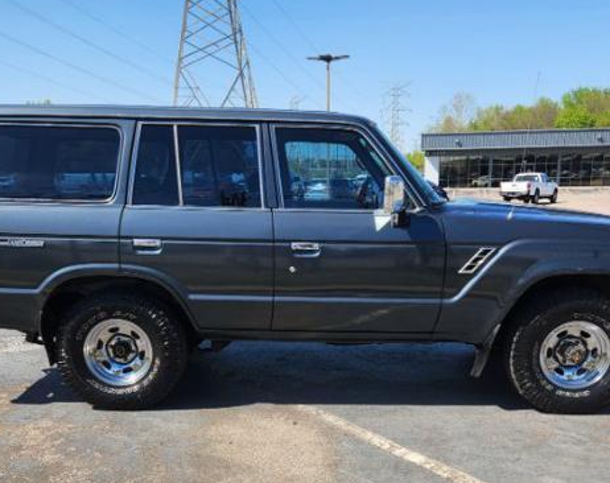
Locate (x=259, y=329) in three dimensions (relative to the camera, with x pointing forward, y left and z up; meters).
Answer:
(3.79, 0.33, -0.62)

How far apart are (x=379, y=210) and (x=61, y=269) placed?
2.24 m

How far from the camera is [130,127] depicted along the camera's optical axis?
12.2ft

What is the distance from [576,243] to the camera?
363 cm

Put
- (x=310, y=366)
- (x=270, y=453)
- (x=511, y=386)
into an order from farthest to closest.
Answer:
(x=310, y=366) > (x=511, y=386) > (x=270, y=453)

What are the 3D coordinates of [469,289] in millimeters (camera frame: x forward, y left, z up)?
(3661, -1135, -330)

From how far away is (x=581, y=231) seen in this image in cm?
366

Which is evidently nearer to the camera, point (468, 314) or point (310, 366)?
point (468, 314)

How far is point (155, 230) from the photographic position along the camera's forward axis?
11.8ft

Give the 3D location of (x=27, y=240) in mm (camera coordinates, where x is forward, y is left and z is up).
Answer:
(3621, 1914, 7)

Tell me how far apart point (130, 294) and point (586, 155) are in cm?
4975

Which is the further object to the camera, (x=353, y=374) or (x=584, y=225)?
(x=353, y=374)

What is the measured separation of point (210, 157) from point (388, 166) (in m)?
1.26

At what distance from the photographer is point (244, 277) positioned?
12.0 ft

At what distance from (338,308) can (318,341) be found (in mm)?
341

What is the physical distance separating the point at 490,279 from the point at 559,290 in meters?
0.57

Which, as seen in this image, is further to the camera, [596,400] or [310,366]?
[310,366]

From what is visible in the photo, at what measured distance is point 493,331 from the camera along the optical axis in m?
3.74

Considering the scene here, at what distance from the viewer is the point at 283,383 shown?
4380mm

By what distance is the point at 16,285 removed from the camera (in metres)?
3.70

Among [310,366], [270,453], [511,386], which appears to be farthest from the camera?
[310,366]

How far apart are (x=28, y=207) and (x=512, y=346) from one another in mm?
3547

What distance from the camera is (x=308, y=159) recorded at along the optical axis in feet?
12.3
